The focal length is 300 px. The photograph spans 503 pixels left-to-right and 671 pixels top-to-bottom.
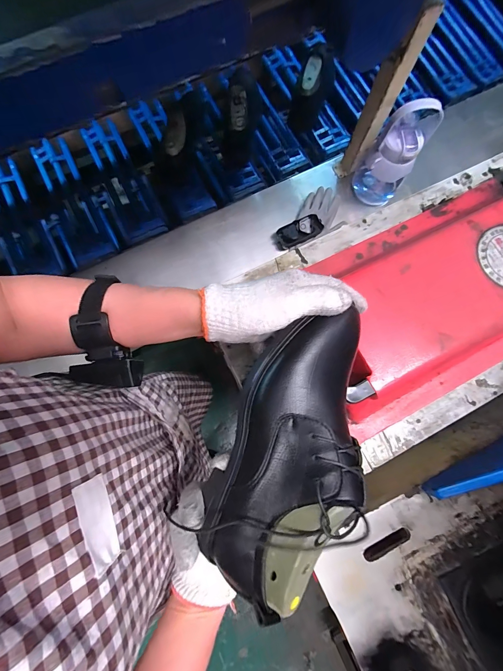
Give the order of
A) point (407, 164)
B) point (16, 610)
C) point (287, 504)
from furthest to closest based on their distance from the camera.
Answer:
point (407, 164) > point (287, 504) > point (16, 610)

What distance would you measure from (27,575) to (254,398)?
0.18 meters

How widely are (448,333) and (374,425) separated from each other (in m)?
0.17

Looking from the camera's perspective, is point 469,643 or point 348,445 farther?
point 469,643

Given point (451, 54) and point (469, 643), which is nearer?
point (469, 643)

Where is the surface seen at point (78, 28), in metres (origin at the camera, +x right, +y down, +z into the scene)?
(-0.188, -0.334, 0.327)

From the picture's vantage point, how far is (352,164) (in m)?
0.74

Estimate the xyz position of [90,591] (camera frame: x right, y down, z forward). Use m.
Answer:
(-0.102, 0.162, 0.191)

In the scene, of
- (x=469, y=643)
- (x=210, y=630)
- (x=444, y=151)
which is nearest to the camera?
(x=210, y=630)

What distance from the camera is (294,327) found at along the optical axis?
11.03 inches

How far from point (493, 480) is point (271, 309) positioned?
43.2 cm

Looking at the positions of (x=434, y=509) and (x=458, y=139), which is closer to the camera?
(x=434, y=509)

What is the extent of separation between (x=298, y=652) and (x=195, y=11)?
186.5 cm

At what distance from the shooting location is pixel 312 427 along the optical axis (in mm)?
249

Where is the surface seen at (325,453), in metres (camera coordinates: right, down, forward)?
(0.059, 0.094, 0.240)

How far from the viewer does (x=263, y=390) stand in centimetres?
27.4

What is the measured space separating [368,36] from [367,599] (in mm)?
828

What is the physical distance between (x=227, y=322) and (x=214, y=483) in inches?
5.98

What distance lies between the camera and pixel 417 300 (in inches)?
15.96

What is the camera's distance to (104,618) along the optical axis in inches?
7.52

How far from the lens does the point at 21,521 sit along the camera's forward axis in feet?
0.56

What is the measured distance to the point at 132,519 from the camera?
25.1 centimetres

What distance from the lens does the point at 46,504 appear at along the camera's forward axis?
186mm
